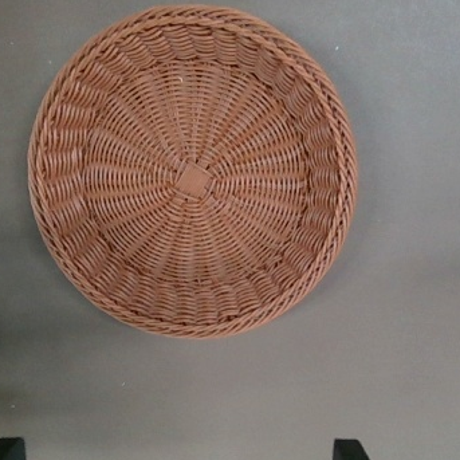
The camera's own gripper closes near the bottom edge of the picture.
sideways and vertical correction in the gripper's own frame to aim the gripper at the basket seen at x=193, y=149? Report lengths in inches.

0.5 to the left, 4.7 up

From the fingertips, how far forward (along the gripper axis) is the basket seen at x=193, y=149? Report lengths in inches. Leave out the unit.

14.0

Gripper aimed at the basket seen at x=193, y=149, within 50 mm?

no

